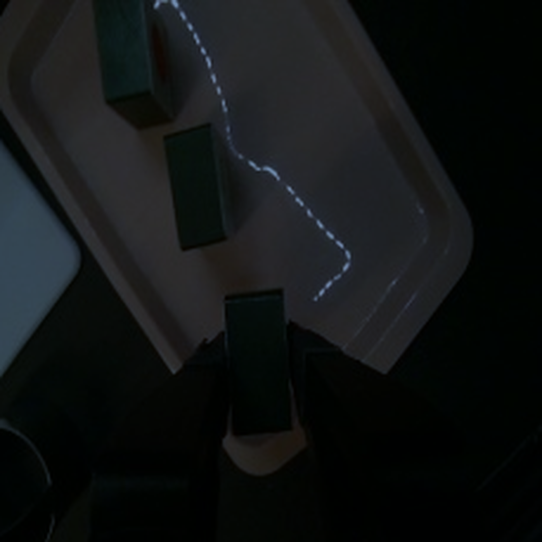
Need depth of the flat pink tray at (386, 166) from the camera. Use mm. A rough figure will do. 185
